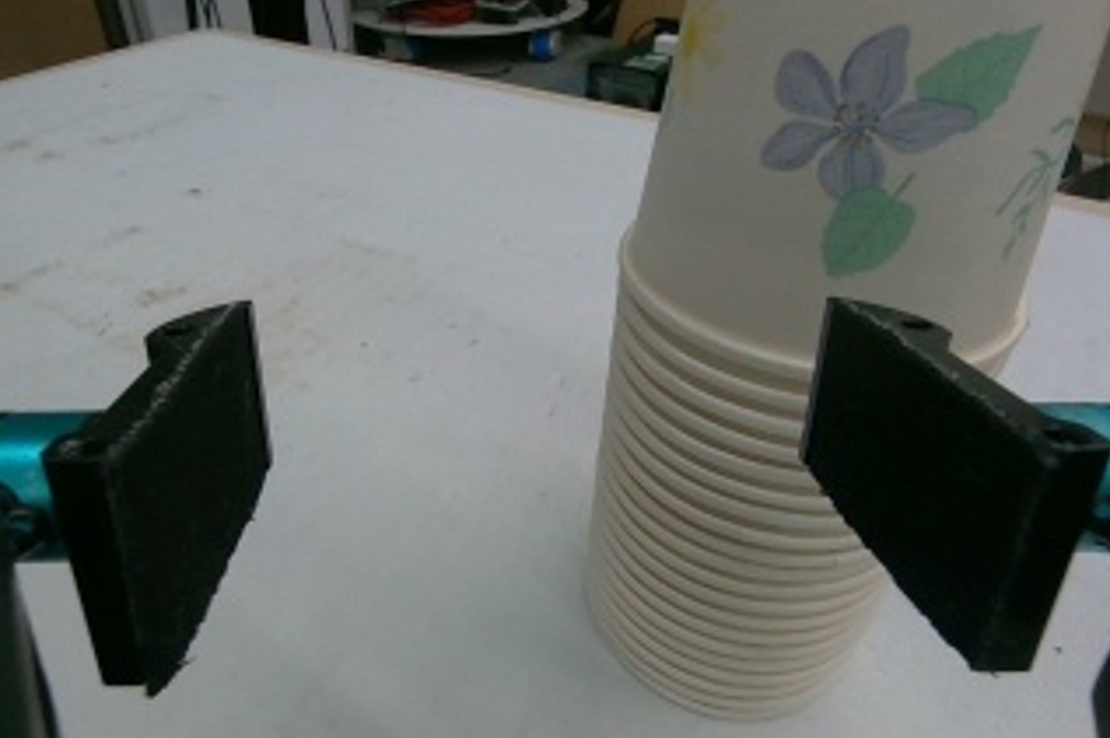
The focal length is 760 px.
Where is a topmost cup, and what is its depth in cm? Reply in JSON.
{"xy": [877, 99], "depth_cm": 10.0}
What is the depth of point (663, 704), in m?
0.19
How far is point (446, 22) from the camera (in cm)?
285.5
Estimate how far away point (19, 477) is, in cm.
7.7
